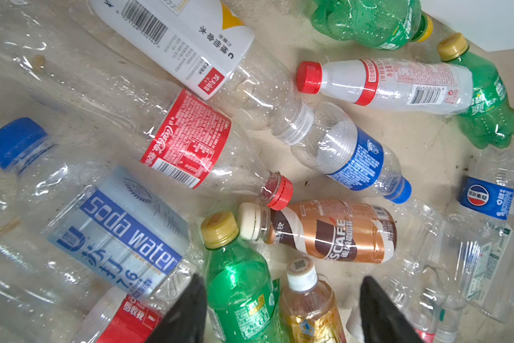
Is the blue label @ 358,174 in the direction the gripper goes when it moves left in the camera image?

no

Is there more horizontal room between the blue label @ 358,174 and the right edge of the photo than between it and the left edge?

no

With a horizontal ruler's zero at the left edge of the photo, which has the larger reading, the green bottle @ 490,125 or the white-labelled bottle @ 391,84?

the green bottle

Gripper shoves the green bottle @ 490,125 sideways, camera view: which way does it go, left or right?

right

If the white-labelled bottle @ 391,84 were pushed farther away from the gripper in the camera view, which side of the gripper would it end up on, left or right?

right

